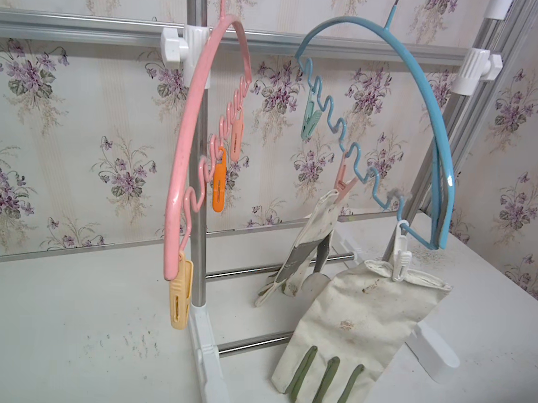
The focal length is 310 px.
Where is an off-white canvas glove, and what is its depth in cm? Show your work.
Location: (363, 316)
Opposite edges: (314, 301), (390, 360)
Span in the image = √((390 − 314)² + (360 − 301)²) = 96 px
Actual span ≈ 13.0 cm
Depth = focal length × actual span ÷ span in the image = 310 × 13.0 ÷ 96 = 42.0 cm
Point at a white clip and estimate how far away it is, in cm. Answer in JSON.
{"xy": [400, 260], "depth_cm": 37.2}
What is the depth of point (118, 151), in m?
0.60
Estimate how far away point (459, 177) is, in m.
0.91
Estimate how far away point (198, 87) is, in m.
0.24
